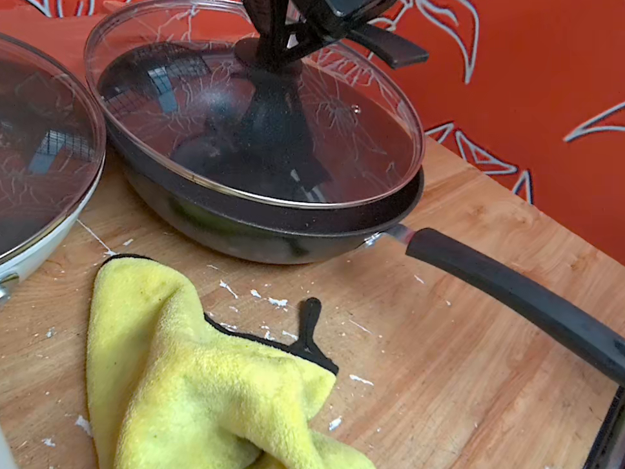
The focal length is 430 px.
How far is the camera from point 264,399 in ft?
0.653

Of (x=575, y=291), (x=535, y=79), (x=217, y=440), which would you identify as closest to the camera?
(x=217, y=440)

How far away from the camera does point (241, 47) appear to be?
1.314ft

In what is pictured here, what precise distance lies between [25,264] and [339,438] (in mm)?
232

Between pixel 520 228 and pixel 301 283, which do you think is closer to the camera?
pixel 301 283

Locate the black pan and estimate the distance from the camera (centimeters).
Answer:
(270, 230), 30.9 centimeters

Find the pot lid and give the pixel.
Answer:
(338, 119)

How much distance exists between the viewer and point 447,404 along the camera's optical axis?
36.2cm

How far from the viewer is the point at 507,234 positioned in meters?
0.586

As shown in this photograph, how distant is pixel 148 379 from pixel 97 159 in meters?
0.159

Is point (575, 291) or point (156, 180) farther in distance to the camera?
point (575, 291)

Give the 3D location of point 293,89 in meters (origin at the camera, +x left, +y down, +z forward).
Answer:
(0.020, -0.120, 0.397)

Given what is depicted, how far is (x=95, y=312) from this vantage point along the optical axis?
0.920ft

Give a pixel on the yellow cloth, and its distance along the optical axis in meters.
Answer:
[204, 415], 0.207 meters

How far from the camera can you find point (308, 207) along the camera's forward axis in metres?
0.313

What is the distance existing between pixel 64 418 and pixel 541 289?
32.2 centimetres

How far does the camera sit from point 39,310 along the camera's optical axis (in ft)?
0.931

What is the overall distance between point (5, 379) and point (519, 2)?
767 millimetres

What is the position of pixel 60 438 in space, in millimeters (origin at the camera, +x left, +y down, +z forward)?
(151, 116, 232)

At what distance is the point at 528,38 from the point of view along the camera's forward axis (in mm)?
707
